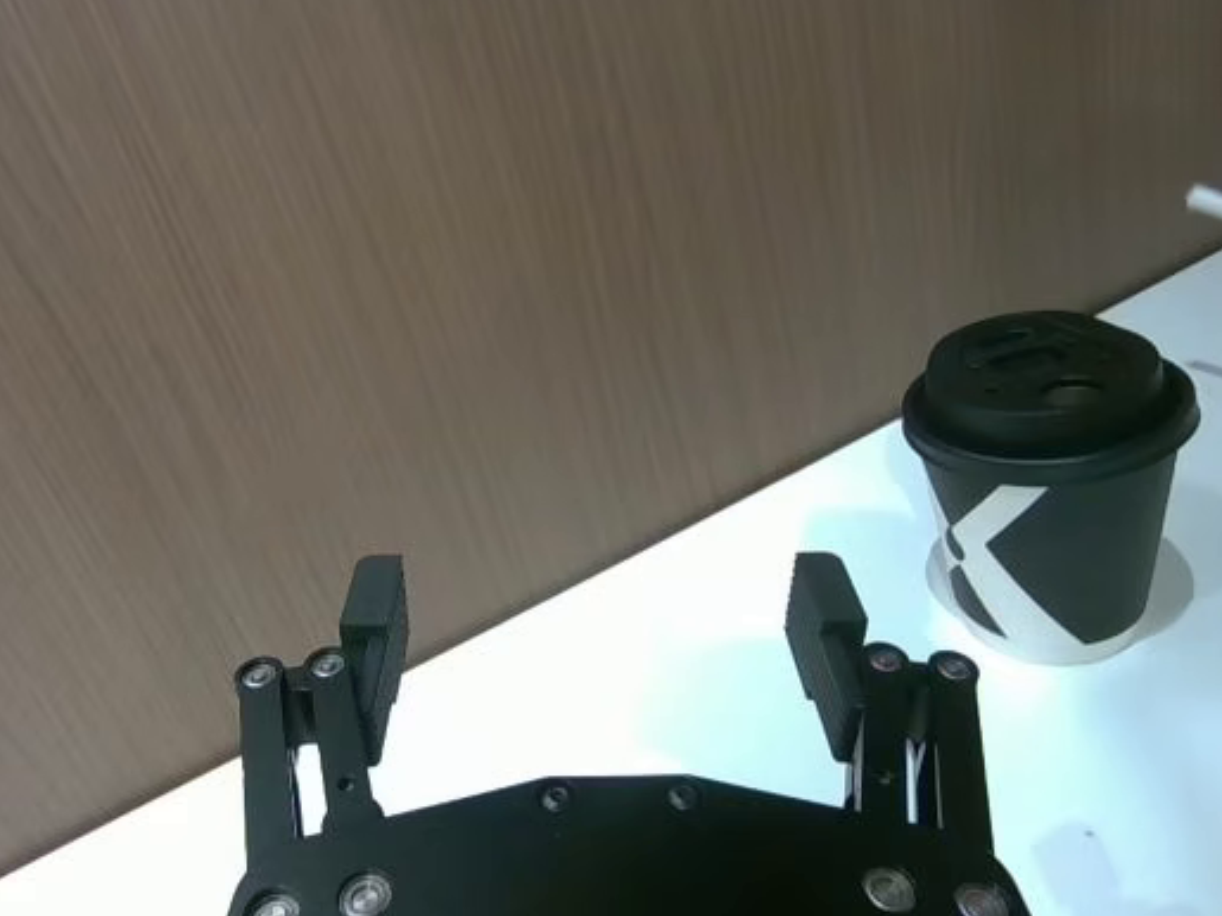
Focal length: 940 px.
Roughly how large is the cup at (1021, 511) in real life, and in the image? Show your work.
True span ≈ 12.4 cm
Edges: (984, 642), (1079, 314)
Apparent span = √((1079 - 984)² + (642 - 314)²) = 341 px
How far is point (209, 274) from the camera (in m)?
0.344
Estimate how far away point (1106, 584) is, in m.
0.311
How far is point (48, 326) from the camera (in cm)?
32.7
